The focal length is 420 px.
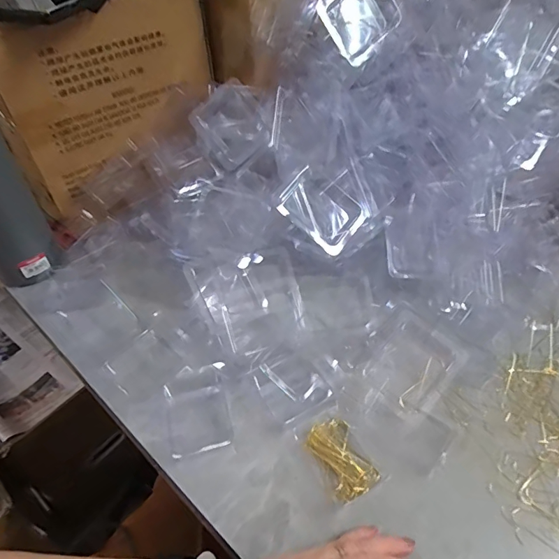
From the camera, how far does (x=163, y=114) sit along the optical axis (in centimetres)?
62.0

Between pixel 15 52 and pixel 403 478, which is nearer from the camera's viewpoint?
pixel 403 478

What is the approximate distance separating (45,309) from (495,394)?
528mm

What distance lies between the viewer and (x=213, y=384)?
0.436 m

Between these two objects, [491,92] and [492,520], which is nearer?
[492,520]

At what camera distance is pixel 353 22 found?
482 mm

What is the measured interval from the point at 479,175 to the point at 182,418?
0.435 m

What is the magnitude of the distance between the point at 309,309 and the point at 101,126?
381 mm

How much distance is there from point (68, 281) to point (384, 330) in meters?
0.398

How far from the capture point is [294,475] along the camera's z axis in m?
0.375

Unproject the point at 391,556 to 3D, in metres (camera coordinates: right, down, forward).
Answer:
(0.083, 0.204, 0.312)

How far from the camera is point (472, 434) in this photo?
39.7cm

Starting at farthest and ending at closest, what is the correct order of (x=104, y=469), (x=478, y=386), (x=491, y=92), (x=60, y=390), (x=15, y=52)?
(x=104, y=469)
(x=60, y=390)
(x=491, y=92)
(x=15, y=52)
(x=478, y=386)

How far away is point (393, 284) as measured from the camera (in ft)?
1.641

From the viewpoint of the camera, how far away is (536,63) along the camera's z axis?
0.494 metres

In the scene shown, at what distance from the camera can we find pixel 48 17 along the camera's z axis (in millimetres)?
420

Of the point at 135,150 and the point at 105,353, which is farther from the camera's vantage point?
the point at 135,150

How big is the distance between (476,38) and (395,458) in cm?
47.5

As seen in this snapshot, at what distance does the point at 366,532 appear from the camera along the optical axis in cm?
33.1

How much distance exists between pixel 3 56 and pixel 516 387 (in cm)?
65.8

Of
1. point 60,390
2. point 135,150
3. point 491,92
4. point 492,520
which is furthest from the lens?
point 60,390

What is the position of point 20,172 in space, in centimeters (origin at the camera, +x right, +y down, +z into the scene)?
(-40.1, -16.5, 65.5)

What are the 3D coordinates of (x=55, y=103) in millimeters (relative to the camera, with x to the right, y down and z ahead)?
(-279, -219, 527)
